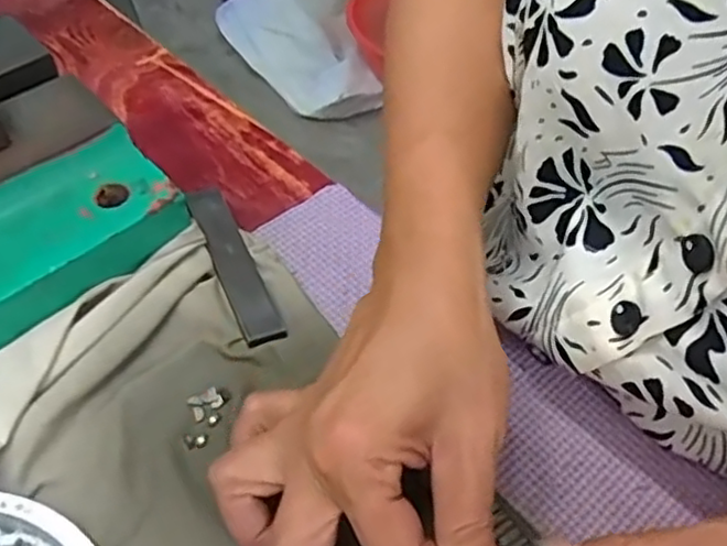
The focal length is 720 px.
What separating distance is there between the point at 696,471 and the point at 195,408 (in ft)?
0.690

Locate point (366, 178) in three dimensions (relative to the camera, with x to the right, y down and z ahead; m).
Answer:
(0.006, -0.202, 1.538)

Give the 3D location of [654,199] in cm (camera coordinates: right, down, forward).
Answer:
(9.4, -2.4, 23.2)

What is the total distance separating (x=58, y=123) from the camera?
1.058 ft

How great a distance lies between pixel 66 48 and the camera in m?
0.467

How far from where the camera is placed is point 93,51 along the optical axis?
468 millimetres

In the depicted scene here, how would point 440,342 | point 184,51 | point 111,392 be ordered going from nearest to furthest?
point 440,342 → point 111,392 → point 184,51

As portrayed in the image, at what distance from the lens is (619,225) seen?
0.259m

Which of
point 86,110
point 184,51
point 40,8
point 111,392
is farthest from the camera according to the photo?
point 184,51

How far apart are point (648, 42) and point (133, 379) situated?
235 millimetres

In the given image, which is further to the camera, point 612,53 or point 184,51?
point 184,51

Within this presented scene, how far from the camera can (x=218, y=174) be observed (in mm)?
409

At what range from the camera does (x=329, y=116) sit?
5.110 feet

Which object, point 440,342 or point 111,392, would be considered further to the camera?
point 111,392

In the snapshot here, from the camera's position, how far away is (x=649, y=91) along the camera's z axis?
22.1cm

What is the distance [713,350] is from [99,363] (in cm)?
23.2

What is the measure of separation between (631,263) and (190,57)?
1.663 meters

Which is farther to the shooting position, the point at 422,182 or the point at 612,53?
the point at 422,182

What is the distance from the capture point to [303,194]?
405 mm

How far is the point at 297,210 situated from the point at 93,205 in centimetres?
10.8

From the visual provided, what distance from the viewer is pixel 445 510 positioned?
0.237 m

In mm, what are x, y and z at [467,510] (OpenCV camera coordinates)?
(34, 78, 235)

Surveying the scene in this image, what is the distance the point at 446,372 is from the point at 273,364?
4.17 inches
